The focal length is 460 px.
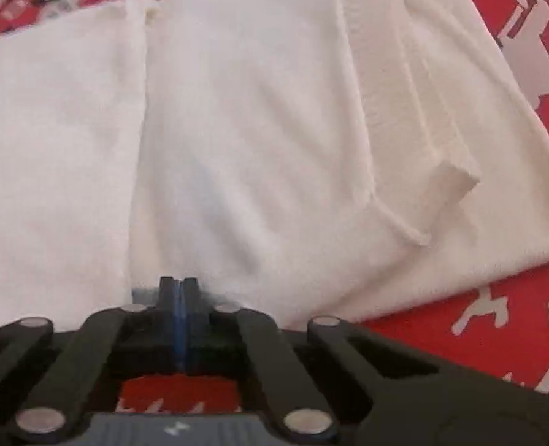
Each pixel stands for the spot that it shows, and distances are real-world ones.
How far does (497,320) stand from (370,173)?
0.236 ft

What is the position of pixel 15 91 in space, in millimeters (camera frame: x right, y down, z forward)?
(-151, -77, 229)

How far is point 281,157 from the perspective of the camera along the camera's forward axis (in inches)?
7.10

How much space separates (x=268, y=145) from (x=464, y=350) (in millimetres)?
110

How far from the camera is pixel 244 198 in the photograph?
17.9 centimetres

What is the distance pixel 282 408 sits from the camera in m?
0.061

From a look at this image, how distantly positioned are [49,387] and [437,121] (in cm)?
15.5

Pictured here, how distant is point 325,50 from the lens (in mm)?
190

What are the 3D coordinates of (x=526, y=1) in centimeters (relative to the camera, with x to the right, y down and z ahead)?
(13.5, -10.4, 18.5)

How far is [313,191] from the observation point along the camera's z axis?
172mm

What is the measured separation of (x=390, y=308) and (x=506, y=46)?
131 mm

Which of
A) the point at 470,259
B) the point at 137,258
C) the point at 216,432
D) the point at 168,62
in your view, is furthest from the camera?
the point at 168,62

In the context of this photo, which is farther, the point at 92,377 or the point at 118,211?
the point at 118,211

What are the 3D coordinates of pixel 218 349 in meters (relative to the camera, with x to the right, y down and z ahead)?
(-0.011, 0.026, 0.091)

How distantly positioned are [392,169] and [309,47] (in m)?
0.072

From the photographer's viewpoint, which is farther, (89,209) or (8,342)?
(89,209)

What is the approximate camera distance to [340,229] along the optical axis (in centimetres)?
15.9

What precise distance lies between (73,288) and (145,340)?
10.4 cm

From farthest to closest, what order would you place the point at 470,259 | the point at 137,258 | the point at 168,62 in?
1. the point at 168,62
2. the point at 137,258
3. the point at 470,259

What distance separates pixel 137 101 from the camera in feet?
0.694

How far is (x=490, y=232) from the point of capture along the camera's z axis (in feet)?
0.484

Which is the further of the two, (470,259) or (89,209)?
(89,209)

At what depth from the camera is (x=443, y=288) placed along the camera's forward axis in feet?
0.488
